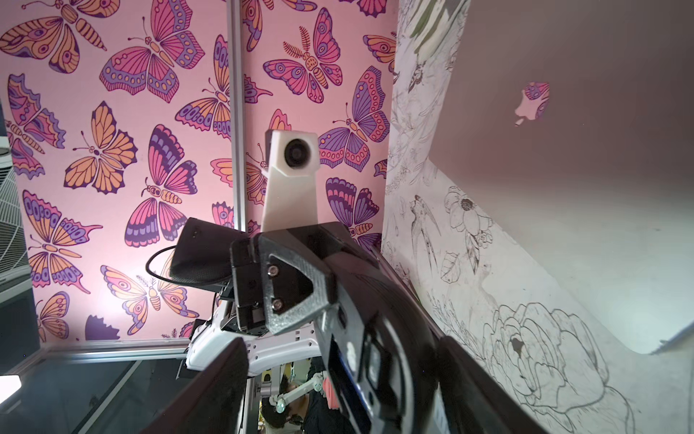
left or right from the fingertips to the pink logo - right
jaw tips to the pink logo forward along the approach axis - 183 millimeters
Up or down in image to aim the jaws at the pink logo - up
